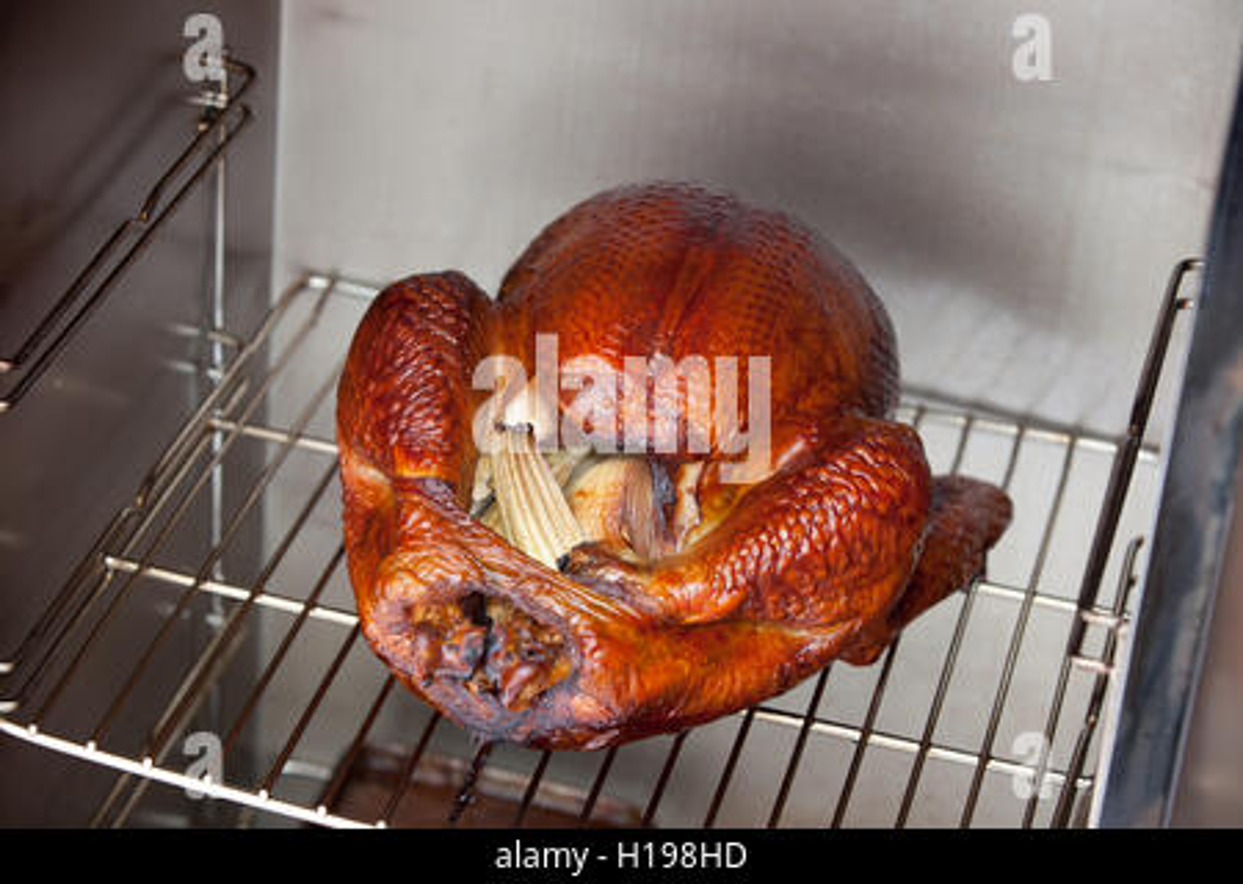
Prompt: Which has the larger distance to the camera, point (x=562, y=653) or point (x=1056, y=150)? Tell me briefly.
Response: Looks like point (x=1056, y=150).

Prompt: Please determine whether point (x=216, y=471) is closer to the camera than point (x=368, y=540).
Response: no

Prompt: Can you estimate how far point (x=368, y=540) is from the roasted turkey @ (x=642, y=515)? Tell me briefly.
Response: Around 0.4 feet, point to point.

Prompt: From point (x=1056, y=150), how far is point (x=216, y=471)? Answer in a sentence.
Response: It comes to 1.6 feet.

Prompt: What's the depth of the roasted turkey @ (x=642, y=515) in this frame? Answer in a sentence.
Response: It's 4.0 feet away.

